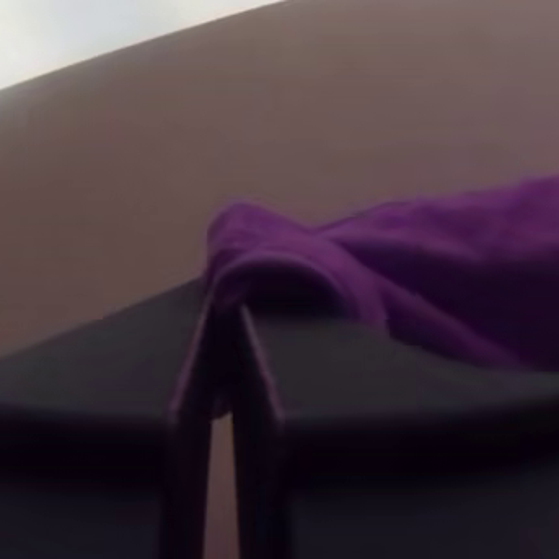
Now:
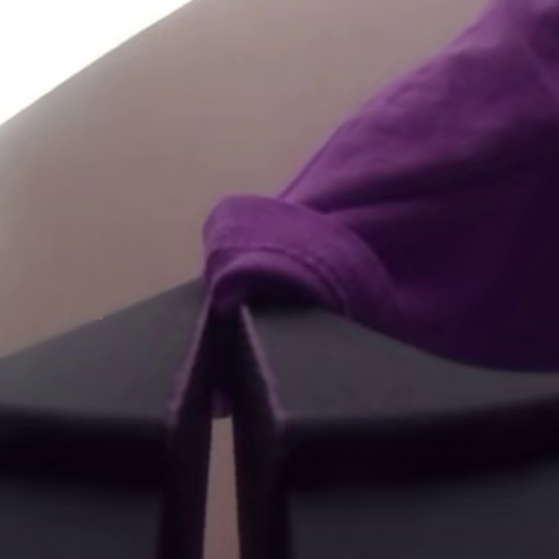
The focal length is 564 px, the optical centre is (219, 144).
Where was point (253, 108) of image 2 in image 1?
[299, 207]
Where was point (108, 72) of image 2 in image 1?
[110, 79]
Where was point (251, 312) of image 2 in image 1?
on the gripper
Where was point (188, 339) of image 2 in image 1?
on the gripper
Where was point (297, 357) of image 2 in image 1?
on the gripper
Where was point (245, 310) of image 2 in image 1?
on the gripper
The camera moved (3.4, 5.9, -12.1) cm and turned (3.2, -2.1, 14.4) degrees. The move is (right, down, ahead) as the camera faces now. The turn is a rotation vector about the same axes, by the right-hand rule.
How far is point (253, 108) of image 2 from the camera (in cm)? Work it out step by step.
Match in image 1: (299, 207)
Lens distortion: small
With the camera's turn undone = (299, 207) rotated by (-3.2, 2.1, -14.4) degrees = (338, 214)
Parallax in y = 214 - 108 = 106 px
Pixels from centre = 214 - 144 = 70 px
Depth = (focal length * move down - pixels from centre * move ahead) / parallax = (564 * 5.9 - 70 * (-12.1)) / 106 = (3327.6 - (-847)) / 106 = 4174.6 / 106 = 39.4 cm
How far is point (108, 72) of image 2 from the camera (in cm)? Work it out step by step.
Match in image 1: (110, 79)
Lens distortion: small
With the camera's turn undone = (110, 79) rotated by (-3.2, 2.1, -14.4) degrees = (123, 137)
Parallax in y = 137 - 72 = 65 px
Pixels from centre = 137 - 144 = -7 px
Depth = (focal length * move down - pixels from centre * move ahead) / parallax = (564 * 5.9 - (-7) * (-12.1)) / 65 = (3327.6 - 84.7) / 65 = 3242.9 / 65 = 49.9 cm
